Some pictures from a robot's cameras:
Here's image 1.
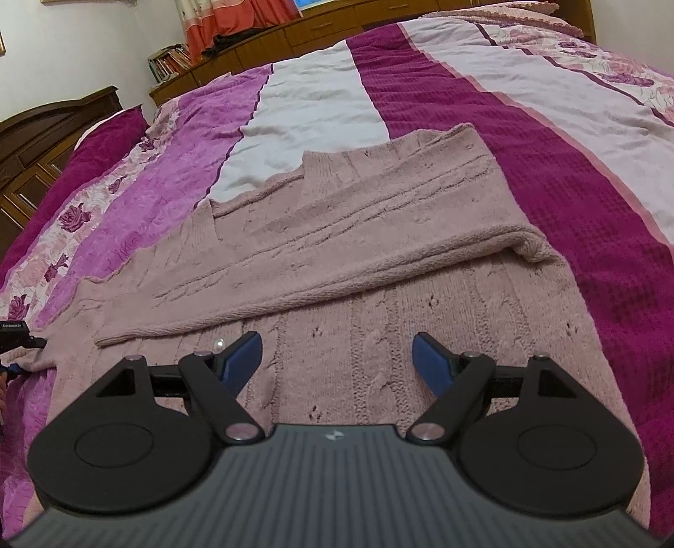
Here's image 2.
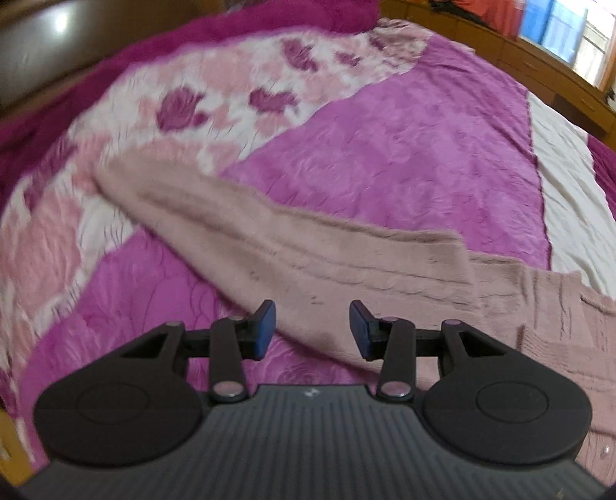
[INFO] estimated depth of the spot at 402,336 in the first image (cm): 16.5
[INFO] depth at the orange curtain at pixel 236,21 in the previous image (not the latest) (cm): 179.0
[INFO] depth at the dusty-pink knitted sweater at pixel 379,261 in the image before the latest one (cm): 19.6
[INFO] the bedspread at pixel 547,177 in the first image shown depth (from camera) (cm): 21.4
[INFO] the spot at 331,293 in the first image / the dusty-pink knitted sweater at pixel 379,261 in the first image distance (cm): 3.6
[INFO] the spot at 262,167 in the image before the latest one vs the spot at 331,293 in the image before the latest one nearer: spot at 331,293 in the image before the latest one
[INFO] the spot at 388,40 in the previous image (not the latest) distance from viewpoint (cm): 77.5
